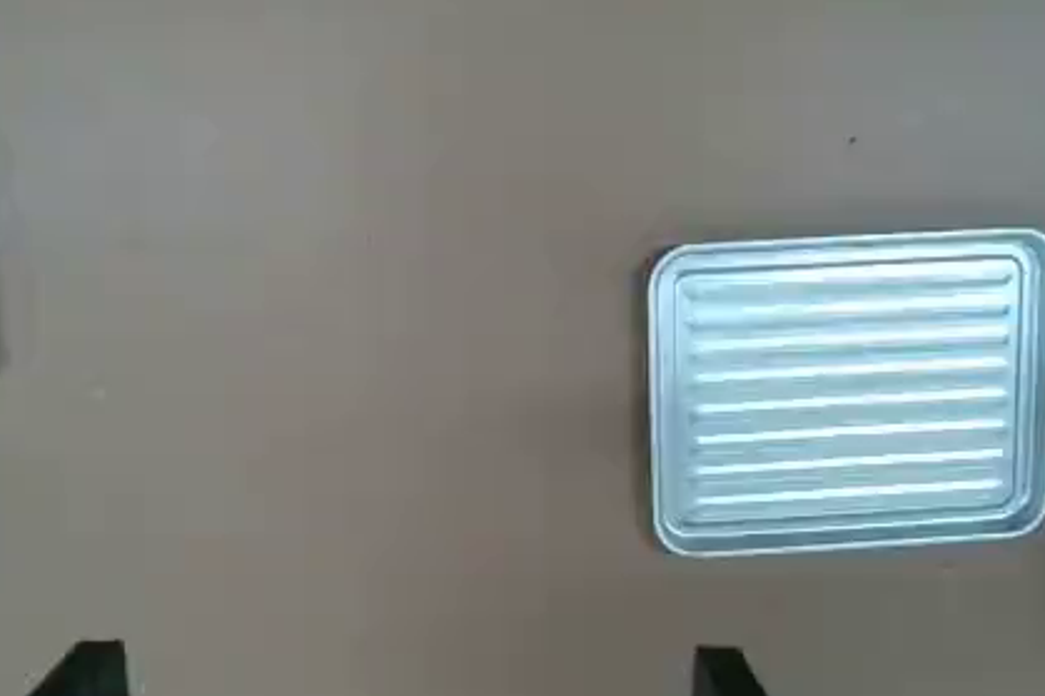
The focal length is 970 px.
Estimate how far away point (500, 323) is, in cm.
60.0
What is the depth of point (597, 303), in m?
0.60
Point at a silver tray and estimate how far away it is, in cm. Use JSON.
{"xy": [854, 390], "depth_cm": 60.9}
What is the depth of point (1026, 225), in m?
0.60
